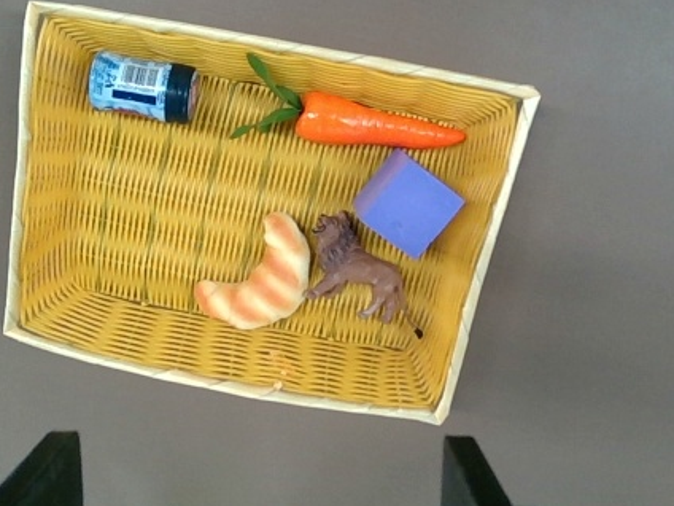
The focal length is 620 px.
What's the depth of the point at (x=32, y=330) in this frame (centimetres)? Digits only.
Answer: 51.8
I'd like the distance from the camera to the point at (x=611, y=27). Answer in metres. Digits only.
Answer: 0.513
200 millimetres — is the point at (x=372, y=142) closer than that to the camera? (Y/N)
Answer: N
